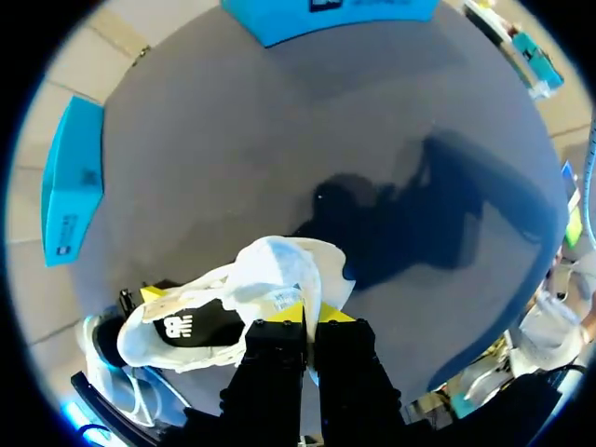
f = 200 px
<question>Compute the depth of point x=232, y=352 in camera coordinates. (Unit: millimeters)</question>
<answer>176 millimeters</answer>
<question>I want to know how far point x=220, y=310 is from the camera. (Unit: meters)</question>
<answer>0.185 meters</answer>
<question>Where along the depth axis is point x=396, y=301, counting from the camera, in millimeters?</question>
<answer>209 millimeters</answer>
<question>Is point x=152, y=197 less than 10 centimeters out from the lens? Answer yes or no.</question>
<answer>no</answer>
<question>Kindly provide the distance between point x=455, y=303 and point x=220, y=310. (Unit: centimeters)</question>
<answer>30.2 centimeters</answer>
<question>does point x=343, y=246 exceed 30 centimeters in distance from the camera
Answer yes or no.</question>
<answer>no</answer>
